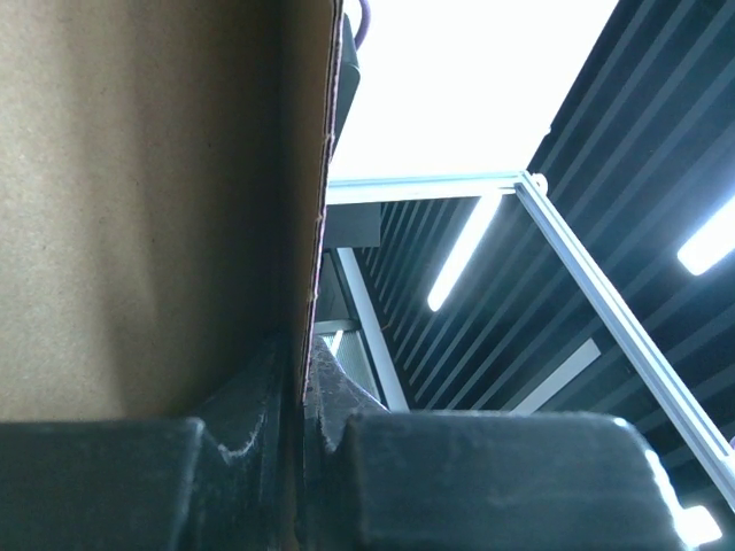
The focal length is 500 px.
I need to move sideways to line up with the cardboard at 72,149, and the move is 5 cm left.
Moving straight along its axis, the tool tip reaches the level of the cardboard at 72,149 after 2 cm.
